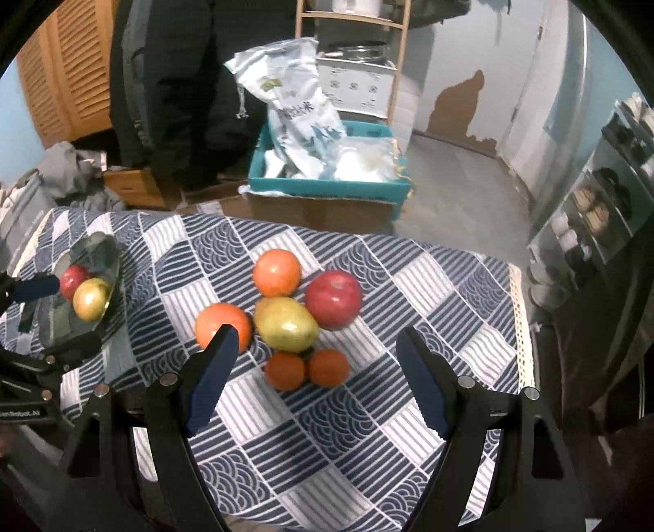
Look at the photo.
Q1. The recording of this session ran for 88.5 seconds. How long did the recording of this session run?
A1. The recording ran for 88.5 seconds.

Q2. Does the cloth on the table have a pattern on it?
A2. Yes, it is covered in a patchwork of blue and white designs.

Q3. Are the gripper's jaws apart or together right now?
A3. Open, with the jaws apart.

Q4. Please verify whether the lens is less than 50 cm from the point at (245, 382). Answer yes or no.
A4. yes

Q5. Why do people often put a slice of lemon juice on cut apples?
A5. The acid in lemon juice slows the browning of the cut flesh.

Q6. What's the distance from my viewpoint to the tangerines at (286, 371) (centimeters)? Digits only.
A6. 25.1

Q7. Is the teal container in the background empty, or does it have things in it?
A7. It has things in it, including plastic bags.

